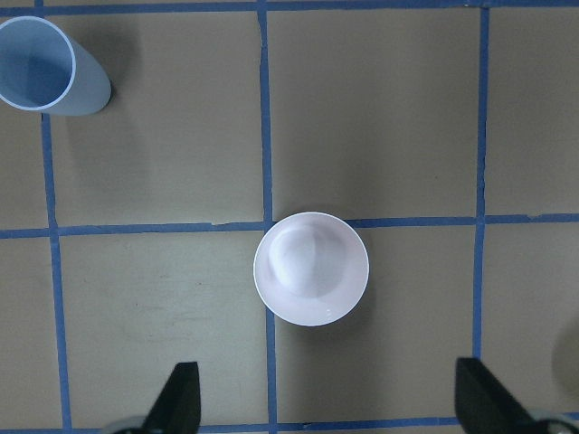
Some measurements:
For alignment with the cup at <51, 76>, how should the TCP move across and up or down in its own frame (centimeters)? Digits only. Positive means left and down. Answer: (26.9, -17.5)
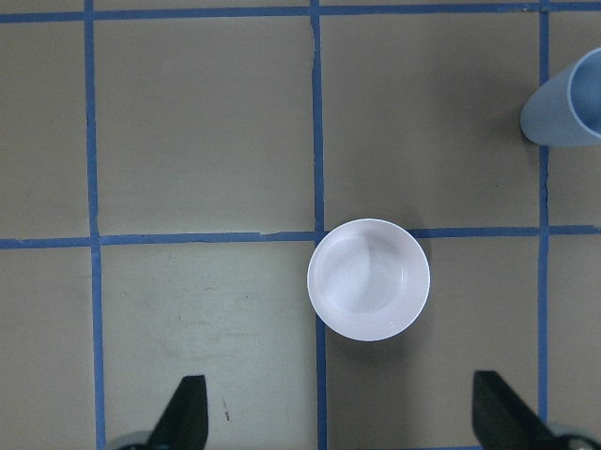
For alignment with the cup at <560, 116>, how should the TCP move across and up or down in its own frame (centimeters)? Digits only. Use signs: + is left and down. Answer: (-21.1, -12.8)
